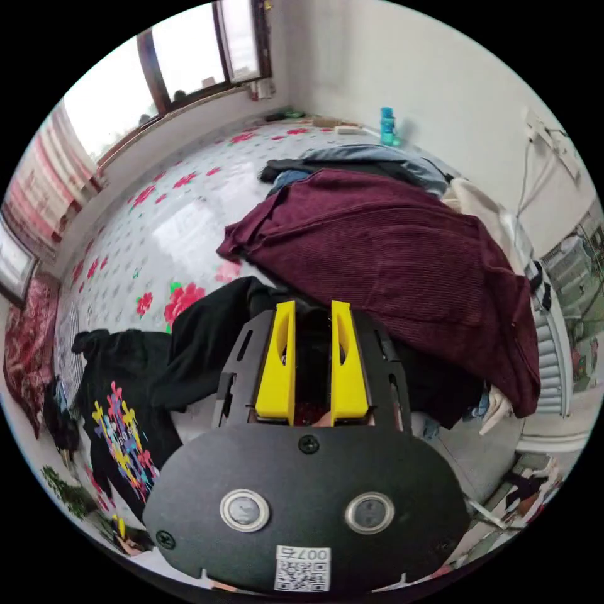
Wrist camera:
In terms of distance to the camera, which is greater: the surface at x=241, y=412 or the surface at x=201, y=192? -> That would be the surface at x=201, y=192.
closer one? the surface at x=234, y=204 / the surface at x=293, y=453 -> I'd say the surface at x=293, y=453.
Does the surface at x=167, y=307 lie beyond 20cm of the camera? True or false? -> true
What's the depth to the surface at x=264, y=440 in centimeters? -> The camera is 4.6cm from the surface at x=264, y=440.
How far into the scene is the surface at x=333, y=441, counting from the camera in centimeters? -> The surface at x=333, y=441 sits about 4.5cm away.
Any idea how far the surface at x=241, y=412 is from the surface at x=234, y=204 in centimeters? -> Close to 69.4cm.
